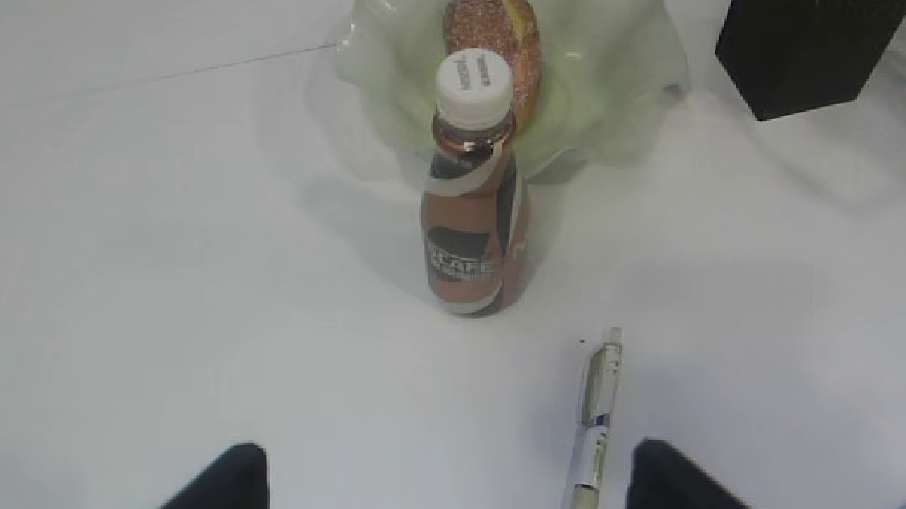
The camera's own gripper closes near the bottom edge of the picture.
Can you confirm the jaws are lined up with the bottle located at [473, 217] to within 4 cm? Reply YES or NO.
=> YES
What's the depth of the pale green plate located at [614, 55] in this frame in centimeters? Number only.
=> 49.8
Looking at the image, is the pale green plate situated on the gripper's left or right?
=> right
